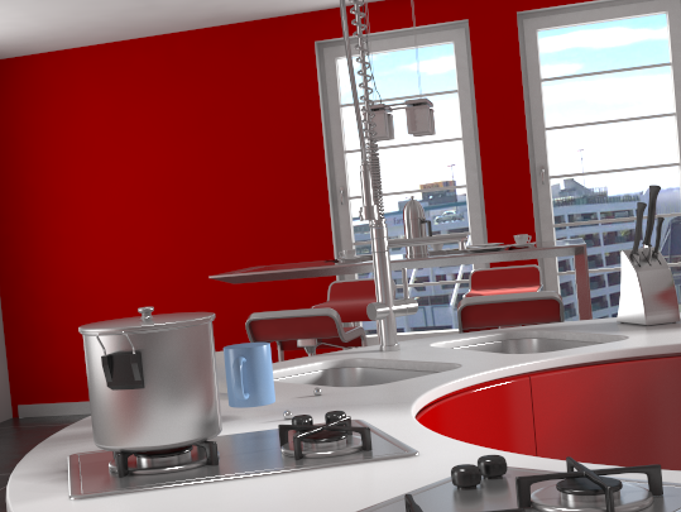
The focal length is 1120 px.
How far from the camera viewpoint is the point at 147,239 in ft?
25.4

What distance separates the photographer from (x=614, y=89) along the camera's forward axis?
7.26m

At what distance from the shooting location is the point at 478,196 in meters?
7.43

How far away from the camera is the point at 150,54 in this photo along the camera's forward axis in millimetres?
7680

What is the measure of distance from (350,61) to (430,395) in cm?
82

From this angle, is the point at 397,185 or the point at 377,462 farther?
the point at 397,185

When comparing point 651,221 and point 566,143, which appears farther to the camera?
point 566,143

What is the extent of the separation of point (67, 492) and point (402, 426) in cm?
52

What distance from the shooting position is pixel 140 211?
775cm

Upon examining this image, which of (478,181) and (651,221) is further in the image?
(478,181)

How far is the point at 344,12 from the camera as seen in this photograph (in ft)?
8.00

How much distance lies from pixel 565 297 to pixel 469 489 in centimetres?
626

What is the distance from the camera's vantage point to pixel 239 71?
757cm

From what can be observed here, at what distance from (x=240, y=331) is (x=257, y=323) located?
3049 millimetres

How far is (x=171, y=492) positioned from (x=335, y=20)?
6.34 metres

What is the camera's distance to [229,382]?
1.87 meters

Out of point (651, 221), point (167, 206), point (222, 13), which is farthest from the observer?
point (167, 206)

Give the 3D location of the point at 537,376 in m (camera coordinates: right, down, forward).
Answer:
(0.39, 0.24, 2.28)

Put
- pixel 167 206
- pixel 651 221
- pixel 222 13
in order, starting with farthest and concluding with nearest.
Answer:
1. pixel 167 206
2. pixel 222 13
3. pixel 651 221

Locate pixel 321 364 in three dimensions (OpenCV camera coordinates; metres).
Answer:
(-0.04, 0.25, 2.57)

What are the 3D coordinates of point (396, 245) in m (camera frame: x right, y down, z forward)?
(0.13, -0.02, 2.65)

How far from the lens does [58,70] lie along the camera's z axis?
25.6ft

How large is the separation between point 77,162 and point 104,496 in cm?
671
